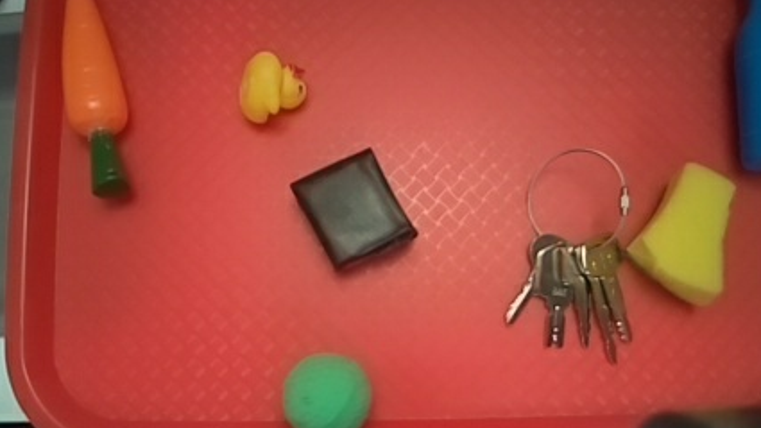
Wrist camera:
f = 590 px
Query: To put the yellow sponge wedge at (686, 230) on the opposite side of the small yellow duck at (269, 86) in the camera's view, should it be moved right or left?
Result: left
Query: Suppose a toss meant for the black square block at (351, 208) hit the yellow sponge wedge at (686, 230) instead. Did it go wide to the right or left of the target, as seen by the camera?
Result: right
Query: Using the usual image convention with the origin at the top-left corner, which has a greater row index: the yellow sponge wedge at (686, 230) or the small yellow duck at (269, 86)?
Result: the yellow sponge wedge
